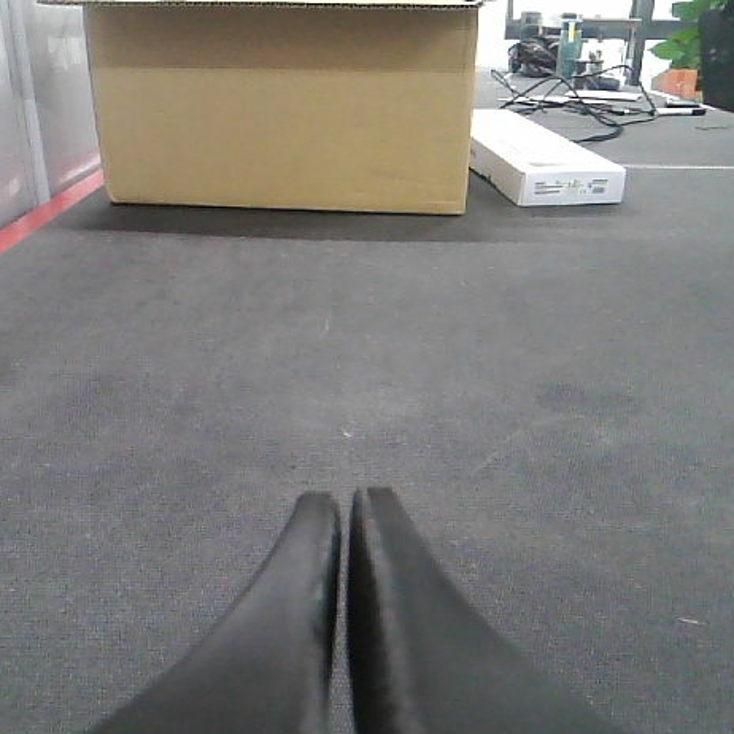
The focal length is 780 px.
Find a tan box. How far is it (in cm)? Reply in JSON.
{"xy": [291, 104], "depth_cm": 93.7}
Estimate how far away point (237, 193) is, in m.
0.99
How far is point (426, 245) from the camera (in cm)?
86.1
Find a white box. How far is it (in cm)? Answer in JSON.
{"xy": [534, 166], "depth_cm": 104.8}
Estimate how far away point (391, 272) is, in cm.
77.8
